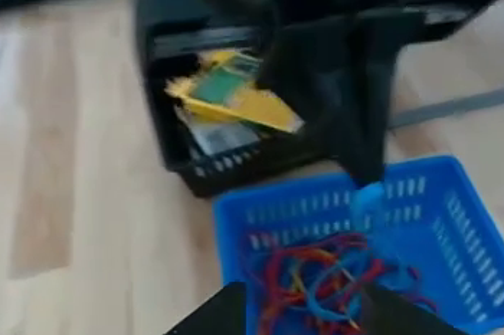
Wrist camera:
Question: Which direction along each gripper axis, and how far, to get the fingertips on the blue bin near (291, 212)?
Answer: 0.010 m to the right, 0.045 m down, 0.190 m forward

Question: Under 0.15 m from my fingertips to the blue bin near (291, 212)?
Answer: Nope

